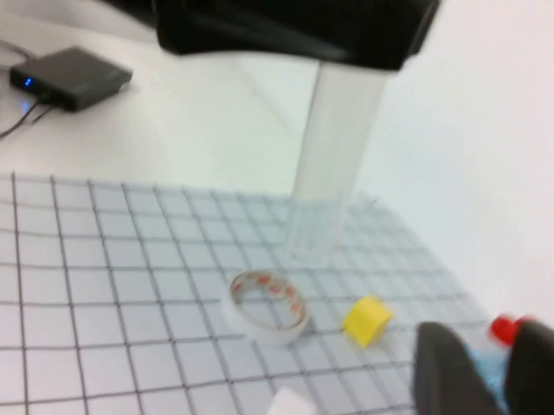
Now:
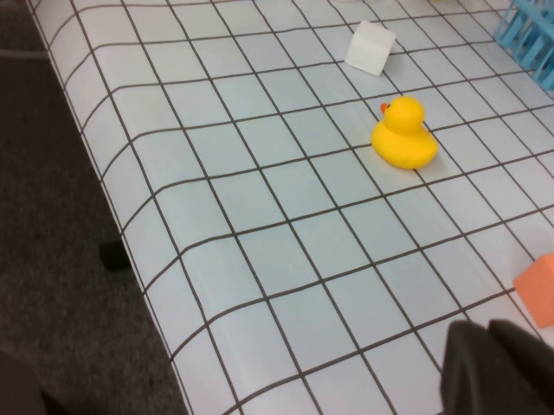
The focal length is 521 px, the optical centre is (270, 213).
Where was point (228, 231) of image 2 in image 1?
out of view
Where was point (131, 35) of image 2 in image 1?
[15, 388]
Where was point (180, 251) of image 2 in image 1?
out of view
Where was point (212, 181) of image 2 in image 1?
out of view
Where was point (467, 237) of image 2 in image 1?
out of view
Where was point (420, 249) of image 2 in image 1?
out of view
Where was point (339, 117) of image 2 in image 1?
out of view
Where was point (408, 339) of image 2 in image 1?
out of view
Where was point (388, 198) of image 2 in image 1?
out of view
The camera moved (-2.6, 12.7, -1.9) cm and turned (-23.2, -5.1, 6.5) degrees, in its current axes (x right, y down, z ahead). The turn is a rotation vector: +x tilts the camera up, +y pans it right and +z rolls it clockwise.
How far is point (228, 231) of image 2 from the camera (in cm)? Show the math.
In image 1: out of view, so can't triangulate
Estimated depth ≈ 33.6 cm
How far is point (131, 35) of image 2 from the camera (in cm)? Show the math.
In image 1: (15, 388)
Lens distortion: small
Without the rotation = (15, 388) rotated by (23.2, 5.1, -6.5) degrees = (91, 191)
Shift in y = 191 − 35 = 156 px
Pixels from centre = 191 − 213 = -22 px
Depth = (focal length × move down − pixels from centre × move ahead) ÷ shift = (521 × 12.7 − (-22) × (-1.9)) ÷ 156 = (6616.7 − 41.8) ÷ 156 = 6574.9 ÷ 156 = 42.1 cm
